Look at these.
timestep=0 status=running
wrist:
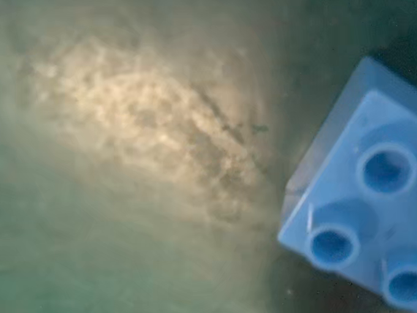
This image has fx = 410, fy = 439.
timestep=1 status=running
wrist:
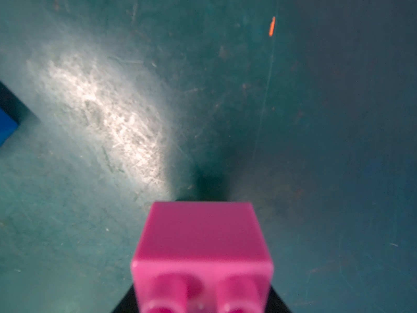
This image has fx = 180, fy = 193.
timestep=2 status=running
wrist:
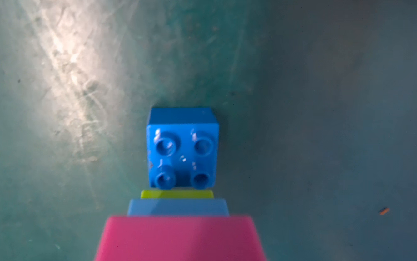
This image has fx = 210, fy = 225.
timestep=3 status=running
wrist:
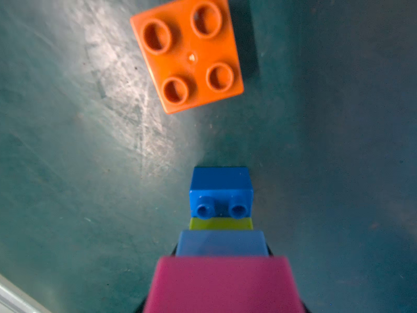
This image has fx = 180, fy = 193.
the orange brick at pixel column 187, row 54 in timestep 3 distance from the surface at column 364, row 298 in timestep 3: 0.249 m
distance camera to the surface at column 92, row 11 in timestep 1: 0.067 m
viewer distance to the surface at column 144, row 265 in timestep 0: 0.111 m
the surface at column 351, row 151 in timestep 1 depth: 0.099 m
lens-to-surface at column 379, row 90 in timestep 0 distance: 0.067 m
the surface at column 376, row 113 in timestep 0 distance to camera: 0.068 m
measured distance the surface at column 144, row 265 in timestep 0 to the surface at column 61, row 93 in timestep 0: 0.042 m
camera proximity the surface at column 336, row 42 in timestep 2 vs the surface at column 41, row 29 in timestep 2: the surface at column 41, row 29 in timestep 2
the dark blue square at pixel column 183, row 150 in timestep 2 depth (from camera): 0.093 m
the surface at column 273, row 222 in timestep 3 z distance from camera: 0.122 m
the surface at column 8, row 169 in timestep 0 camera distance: 0.108 m
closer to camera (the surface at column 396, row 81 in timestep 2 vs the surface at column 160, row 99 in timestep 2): the surface at column 160, row 99 in timestep 2
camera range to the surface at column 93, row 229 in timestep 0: 0.110 m
